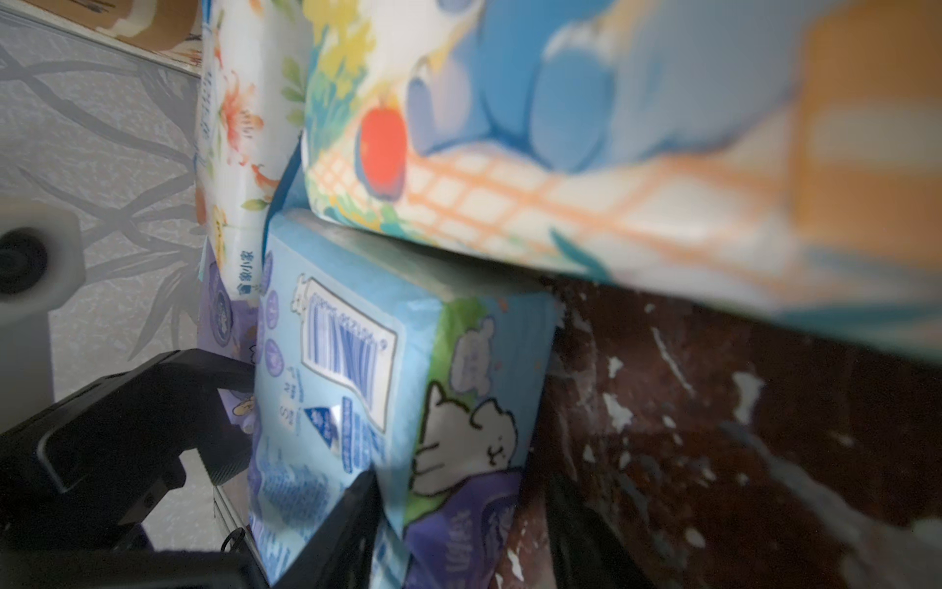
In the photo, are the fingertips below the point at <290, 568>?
no
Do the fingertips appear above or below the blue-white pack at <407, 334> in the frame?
below
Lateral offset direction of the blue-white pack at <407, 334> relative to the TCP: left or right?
left
